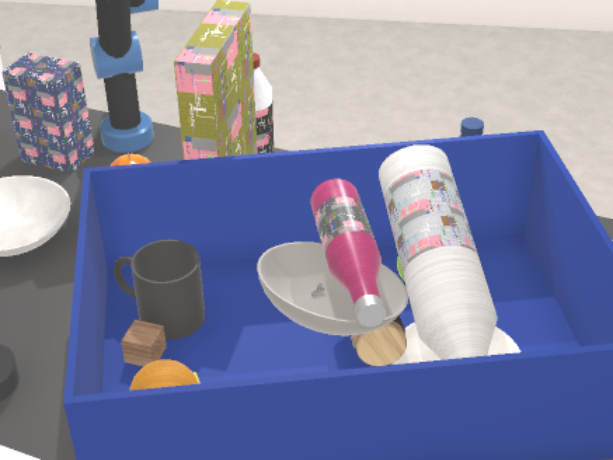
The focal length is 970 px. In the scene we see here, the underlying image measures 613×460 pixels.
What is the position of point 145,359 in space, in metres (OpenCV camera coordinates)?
(-0.195, 0.157, 1.175)

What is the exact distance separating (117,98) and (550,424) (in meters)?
0.845

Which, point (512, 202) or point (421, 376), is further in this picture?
point (512, 202)

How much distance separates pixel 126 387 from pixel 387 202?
1.258ft

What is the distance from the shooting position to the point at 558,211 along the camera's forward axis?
1238 mm

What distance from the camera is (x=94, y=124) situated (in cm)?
163.8

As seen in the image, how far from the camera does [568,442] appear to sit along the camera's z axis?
105.2cm

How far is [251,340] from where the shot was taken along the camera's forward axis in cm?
122.2

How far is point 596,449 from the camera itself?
1.066m

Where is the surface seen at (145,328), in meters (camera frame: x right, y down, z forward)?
(-0.197, 0.121, 1.182)

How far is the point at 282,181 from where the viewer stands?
1.275 m

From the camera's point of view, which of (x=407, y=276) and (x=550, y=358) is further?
(x=407, y=276)

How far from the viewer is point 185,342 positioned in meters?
1.218

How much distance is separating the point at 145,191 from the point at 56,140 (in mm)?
309

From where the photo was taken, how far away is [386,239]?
135.8 cm

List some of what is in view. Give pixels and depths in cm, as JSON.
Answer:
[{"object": "bottle", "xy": [436, 253], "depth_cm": 108.8}, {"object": "mug", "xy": [171, 298], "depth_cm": 118.0}, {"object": "box", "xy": [218, 84], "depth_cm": 124.2}]

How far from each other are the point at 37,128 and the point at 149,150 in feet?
0.600

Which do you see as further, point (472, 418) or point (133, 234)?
point (133, 234)
